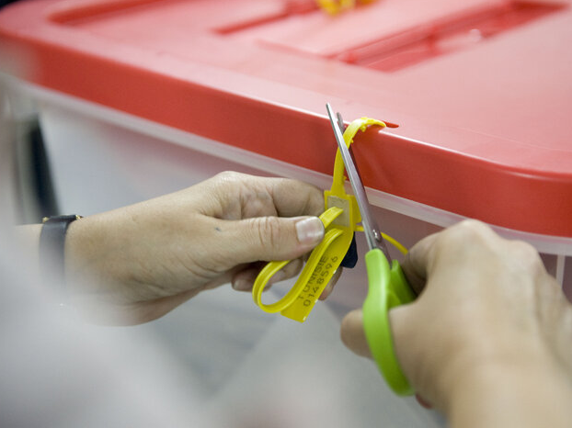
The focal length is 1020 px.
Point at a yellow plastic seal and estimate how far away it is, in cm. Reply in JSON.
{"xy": [326, 250], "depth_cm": 59.3}
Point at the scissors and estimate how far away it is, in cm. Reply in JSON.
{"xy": [378, 277], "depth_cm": 52.5}
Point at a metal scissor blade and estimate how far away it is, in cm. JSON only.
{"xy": [357, 187], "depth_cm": 55.4}
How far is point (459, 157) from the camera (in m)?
0.54
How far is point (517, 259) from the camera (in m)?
0.51
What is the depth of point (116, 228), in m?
0.63
